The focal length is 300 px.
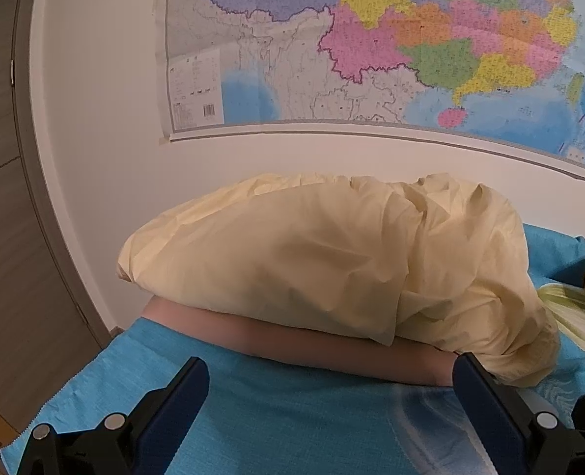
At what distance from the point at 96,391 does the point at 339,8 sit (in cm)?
52.0

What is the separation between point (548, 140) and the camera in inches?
10.72

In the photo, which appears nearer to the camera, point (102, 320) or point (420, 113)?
point (420, 113)

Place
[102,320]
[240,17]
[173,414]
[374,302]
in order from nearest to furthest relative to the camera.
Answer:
1. [173,414]
2. [374,302]
3. [240,17]
4. [102,320]

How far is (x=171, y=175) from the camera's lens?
573 millimetres

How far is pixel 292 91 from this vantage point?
1.329 ft

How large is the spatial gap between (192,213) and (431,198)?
0.920ft

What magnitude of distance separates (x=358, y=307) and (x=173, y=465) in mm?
178

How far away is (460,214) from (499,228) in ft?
0.136

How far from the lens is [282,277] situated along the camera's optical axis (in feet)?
0.728

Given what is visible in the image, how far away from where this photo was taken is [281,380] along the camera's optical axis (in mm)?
218

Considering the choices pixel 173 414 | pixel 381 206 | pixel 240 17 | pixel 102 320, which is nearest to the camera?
pixel 173 414

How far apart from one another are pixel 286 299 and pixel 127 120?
581mm

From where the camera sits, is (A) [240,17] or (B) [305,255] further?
(A) [240,17]

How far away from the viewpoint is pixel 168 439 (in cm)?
6.9

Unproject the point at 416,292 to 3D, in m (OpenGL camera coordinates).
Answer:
(0.084, -0.037, -0.192)

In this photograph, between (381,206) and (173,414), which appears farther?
(381,206)

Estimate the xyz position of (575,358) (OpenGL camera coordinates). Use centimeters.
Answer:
(27.3, -11.2, -17.7)

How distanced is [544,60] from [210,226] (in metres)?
0.461

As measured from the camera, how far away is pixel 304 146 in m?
0.438

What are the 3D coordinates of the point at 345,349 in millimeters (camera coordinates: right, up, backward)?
(38, -83, -212)

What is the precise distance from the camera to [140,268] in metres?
0.304

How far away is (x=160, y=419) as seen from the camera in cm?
6.8
